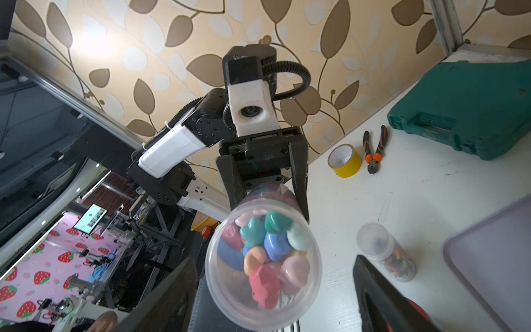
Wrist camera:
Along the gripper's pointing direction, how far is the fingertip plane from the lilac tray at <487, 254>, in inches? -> 5.4
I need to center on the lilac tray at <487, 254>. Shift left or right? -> right
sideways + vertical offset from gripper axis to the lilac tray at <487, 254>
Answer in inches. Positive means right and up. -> (13.2, -6.3)
